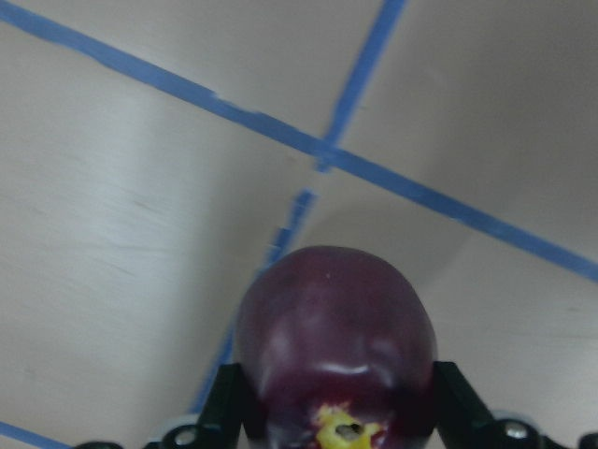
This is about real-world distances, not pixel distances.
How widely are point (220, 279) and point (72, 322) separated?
9.2cm

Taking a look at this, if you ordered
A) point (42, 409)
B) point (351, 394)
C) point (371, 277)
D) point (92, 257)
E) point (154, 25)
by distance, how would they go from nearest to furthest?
1. point (351, 394)
2. point (371, 277)
3. point (154, 25)
4. point (92, 257)
5. point (42, 409)

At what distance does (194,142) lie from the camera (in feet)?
0.73

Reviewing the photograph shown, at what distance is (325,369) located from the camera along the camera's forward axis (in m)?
0.12

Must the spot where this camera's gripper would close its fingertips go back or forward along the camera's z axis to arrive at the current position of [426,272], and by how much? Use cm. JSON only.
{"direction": "forward", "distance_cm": 8.3}

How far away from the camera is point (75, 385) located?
265 mm

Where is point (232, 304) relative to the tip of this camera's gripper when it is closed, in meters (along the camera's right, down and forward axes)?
(-0.052, -0.013, 0.089)

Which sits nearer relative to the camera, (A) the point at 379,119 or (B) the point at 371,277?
(B) the point at 371,277

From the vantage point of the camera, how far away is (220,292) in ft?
0.81

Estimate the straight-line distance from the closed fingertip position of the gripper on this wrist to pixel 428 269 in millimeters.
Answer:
106

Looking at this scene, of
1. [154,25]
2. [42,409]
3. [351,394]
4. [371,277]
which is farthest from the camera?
[42,409]

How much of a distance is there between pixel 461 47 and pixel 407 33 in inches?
1.06

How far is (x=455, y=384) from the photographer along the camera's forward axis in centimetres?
13.3

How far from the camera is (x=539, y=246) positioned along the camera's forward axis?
238mm

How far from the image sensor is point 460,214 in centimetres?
23.2

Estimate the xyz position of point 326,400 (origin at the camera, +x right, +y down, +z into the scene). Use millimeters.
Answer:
(7, 49, 123)

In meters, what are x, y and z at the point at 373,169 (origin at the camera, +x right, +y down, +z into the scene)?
(0.037, -0.029, 0.226)

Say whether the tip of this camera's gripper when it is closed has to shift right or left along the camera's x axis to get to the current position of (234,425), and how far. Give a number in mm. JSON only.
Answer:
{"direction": "left", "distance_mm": 33}

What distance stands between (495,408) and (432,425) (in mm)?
156

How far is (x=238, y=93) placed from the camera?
0.707ft

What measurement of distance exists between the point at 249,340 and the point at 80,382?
178 millimetres

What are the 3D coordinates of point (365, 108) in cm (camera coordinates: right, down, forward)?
(3.2, -5.9, 21.8)

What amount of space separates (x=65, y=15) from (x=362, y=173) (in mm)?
163

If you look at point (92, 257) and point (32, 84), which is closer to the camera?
point (32, 84)

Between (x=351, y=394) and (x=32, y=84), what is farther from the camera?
(x=32, y=84)

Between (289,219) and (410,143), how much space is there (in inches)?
2.94

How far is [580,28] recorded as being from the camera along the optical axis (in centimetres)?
20.7
